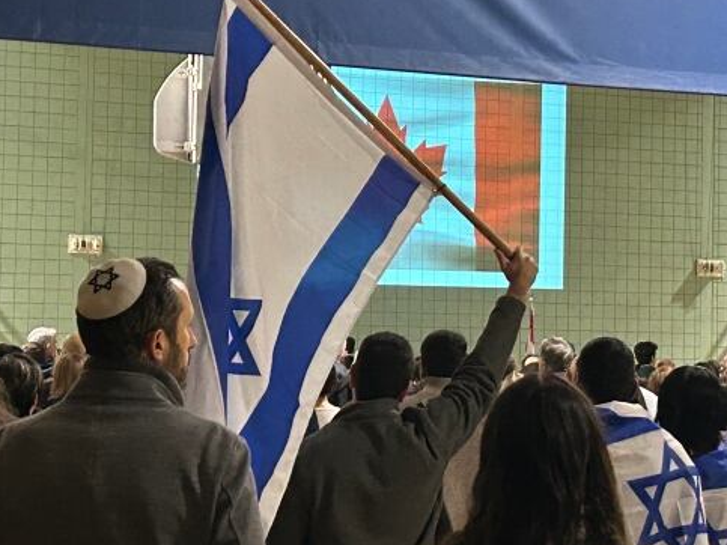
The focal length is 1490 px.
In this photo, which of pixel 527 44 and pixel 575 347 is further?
pixel 575 347

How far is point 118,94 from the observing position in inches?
627

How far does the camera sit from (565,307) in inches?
681

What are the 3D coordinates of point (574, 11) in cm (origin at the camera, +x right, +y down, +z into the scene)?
(105, -130, 733)

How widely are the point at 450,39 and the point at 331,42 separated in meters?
0.59

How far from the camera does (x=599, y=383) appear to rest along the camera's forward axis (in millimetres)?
4556

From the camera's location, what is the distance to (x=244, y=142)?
3930mm

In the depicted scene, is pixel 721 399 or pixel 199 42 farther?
pixel 199 42

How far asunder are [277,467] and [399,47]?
3816 millimetres

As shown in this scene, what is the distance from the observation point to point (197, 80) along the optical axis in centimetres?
1397

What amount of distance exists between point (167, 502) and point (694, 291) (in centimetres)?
1571

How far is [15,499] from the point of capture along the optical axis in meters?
2.84

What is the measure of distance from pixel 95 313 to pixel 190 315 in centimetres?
22

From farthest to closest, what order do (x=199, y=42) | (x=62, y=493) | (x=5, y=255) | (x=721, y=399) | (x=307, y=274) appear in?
(x=5, y=255)
(x=199, y=42)
(x=721, y=399)
(x=307, y=274)
(x=62, y=493)

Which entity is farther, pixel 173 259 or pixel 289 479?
pixel 173 259

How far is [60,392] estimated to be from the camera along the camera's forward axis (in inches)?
265

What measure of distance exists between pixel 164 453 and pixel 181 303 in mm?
344

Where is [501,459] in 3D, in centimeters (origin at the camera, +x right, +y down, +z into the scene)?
(20, 27, 214)

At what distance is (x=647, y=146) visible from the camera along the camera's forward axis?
17648mm

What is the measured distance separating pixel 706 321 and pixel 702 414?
13.4m

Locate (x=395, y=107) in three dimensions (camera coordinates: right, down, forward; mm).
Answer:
(345, -1803, 16235)

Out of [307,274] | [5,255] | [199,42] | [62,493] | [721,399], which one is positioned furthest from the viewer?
[5,255]

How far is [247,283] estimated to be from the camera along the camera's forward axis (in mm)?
3764
